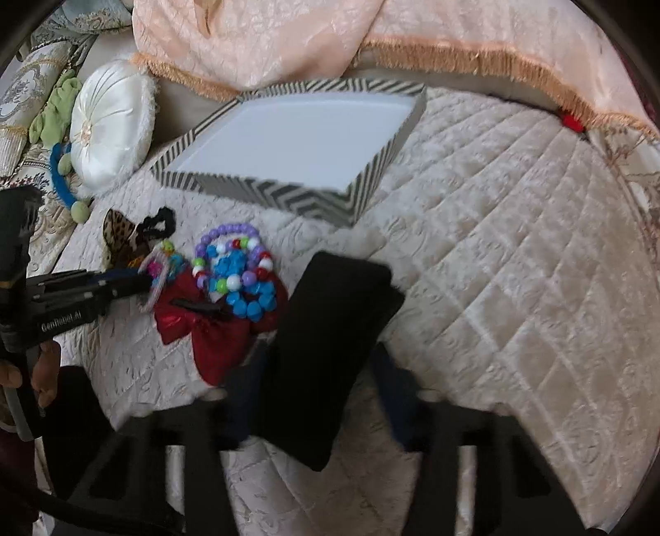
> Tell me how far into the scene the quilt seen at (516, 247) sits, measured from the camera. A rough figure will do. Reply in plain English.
The quilt seen at (516, 247) lies at roughly 137 mm from the camera.
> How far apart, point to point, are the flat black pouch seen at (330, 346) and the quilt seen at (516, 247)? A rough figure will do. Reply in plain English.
A straight line from the flat black pouch seen at (330, 346) to the quilt seen at (516, 247) would be 146 mm long.
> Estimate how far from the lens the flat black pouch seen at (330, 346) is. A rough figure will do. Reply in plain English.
Seen from the camera, the flat black pouch seen at (330, 346) lies at a depth of 112 mm.
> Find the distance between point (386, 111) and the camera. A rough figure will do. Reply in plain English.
The camera sees point (386, 111) at a depth of 252 mm.
